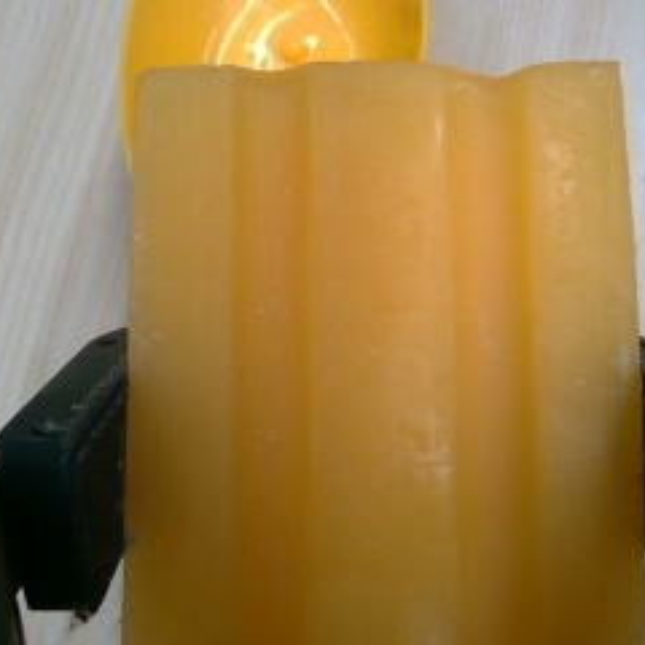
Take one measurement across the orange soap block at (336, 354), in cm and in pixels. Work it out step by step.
Physical span ≈ 6.6 cm
Edge pixels: (130, 354), (638, 354)
Apparent span = 638 − 130 = 508 px
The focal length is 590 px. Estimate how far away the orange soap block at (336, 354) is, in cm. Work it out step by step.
Depth = focal length × physical span / apparent span = 590 × 6.6 / 508 = 7.7 cm
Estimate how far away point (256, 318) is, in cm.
7.6
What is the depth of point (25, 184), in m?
0.209
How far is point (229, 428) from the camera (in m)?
0.075
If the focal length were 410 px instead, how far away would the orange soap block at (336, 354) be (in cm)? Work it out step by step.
Depth = focal length × physical span / apparent span = 410 × 6.6 / 508 = 5.3 cm
